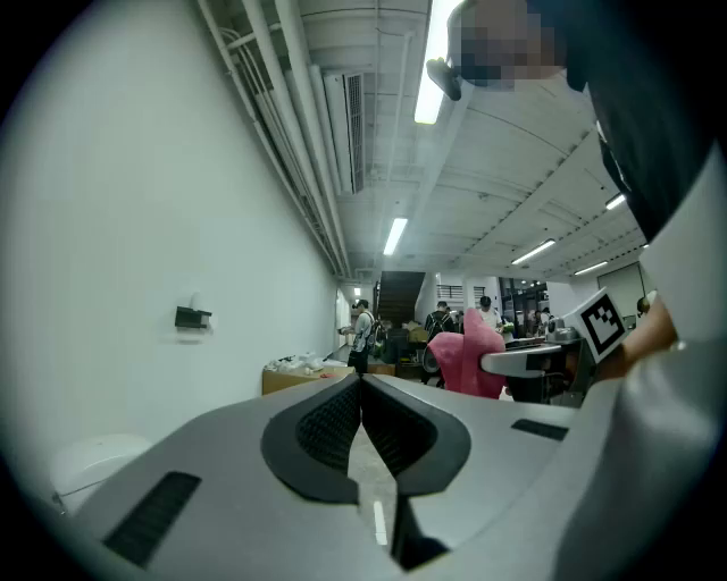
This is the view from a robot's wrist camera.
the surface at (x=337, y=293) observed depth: 413 cm.
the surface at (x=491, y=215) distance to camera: 210 cm.
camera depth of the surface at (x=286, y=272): 174 cm.
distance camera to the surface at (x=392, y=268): 368 cm.
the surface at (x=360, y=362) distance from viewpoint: 237 cm.
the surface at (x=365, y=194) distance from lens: 208 cm.
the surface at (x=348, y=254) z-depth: 358 cm.
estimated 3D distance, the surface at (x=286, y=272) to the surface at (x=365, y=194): 140 cm.
